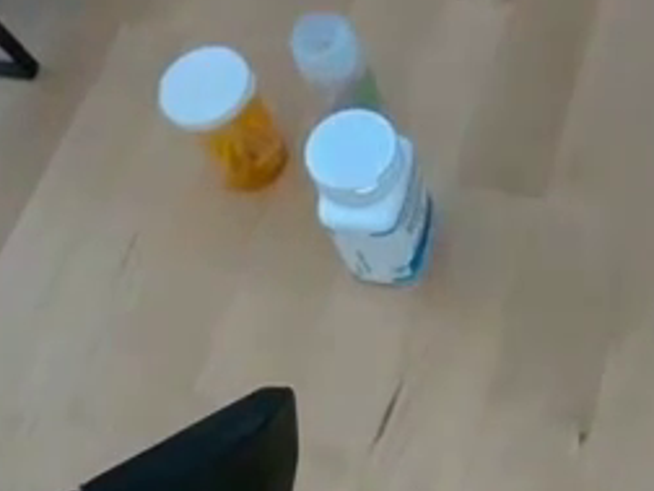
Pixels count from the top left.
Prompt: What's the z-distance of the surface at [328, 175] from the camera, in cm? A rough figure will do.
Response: Roughly 35 cm

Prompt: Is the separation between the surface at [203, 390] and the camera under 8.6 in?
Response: Nope

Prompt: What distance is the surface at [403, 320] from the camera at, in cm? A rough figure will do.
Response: Roughly 40 cm

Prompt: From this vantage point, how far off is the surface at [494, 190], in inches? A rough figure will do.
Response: Roughly 17 in

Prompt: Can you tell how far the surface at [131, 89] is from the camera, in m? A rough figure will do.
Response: Roughly 0.53 m

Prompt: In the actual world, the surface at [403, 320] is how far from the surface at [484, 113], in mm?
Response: Roughly 125 mm

